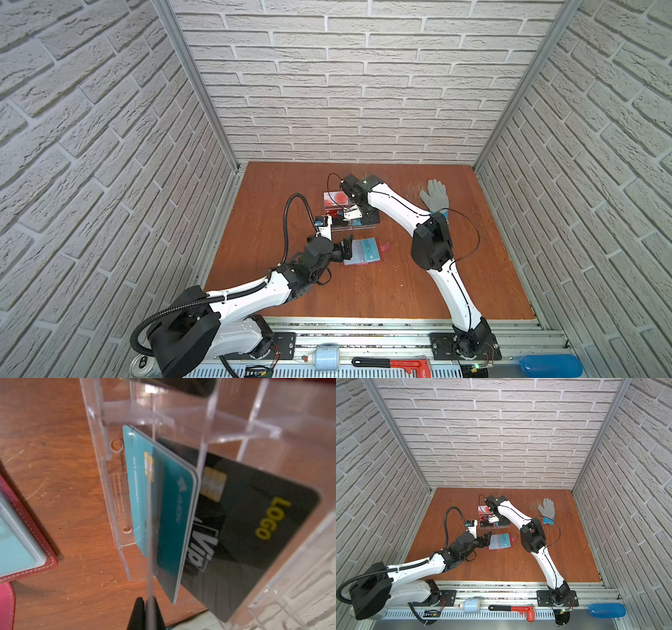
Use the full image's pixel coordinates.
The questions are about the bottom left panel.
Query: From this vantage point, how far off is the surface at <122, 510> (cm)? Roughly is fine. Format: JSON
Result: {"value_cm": 12}
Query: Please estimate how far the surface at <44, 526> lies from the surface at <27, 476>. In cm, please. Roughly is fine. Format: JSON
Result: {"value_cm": 4}
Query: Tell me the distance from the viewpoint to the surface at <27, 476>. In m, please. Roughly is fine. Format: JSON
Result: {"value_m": 0.08}
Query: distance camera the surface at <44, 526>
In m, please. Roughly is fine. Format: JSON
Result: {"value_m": 0.10}
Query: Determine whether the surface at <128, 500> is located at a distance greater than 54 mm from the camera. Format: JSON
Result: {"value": true}
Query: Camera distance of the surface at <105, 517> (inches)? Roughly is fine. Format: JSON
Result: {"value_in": 5}
